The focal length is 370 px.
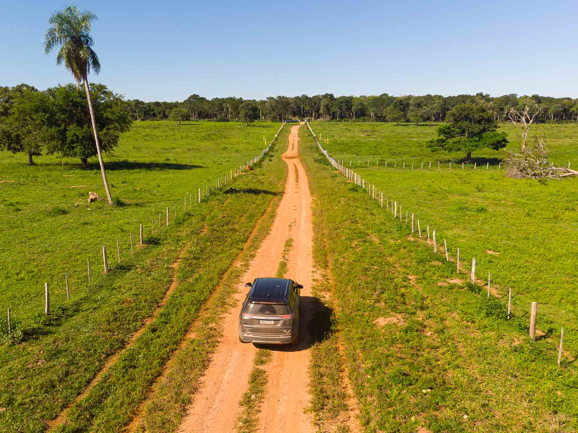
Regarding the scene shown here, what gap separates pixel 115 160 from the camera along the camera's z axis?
2602 inches

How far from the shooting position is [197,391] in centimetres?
1141

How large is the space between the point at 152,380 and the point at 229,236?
1516 cm

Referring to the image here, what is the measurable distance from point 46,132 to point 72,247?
35.6 m

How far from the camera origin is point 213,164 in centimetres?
6604

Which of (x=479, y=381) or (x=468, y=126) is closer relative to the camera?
(x=479, y=381)

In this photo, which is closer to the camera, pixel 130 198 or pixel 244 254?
pixel 244 254

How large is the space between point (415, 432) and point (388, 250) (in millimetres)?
14466

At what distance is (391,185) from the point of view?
159 feet

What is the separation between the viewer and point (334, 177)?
52749 millimetres

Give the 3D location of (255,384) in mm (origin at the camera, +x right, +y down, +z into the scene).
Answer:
(-1066, 5331, 11780)

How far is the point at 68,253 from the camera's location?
72.6 feet

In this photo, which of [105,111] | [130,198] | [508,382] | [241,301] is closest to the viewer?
[508,382]

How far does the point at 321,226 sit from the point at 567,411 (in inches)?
799

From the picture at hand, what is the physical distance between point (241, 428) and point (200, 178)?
142 feet

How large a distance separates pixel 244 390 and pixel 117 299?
8.23m

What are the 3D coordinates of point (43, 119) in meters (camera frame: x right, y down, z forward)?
(-33.51, -13.17, 49.98)

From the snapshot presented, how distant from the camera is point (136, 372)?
12.0 metres

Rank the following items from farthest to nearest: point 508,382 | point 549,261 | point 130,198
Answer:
point 130,198 > point 549,261 > point 508,382

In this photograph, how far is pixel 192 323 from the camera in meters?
15.3

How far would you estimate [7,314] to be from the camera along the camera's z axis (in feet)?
50.7

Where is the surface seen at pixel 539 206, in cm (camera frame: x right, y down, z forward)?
(2327, -89, 3531)

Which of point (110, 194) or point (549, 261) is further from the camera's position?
point (110, 194)
